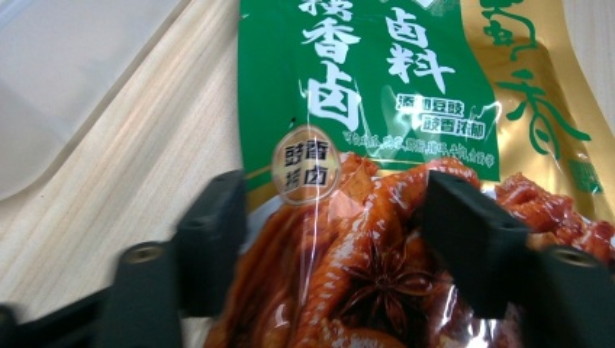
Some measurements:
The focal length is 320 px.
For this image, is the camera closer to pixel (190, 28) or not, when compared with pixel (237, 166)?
nope
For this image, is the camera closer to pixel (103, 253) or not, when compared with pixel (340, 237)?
nope
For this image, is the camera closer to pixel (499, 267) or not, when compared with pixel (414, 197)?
yep
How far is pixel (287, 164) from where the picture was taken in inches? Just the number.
3.5
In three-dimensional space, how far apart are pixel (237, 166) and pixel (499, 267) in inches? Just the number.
3.4
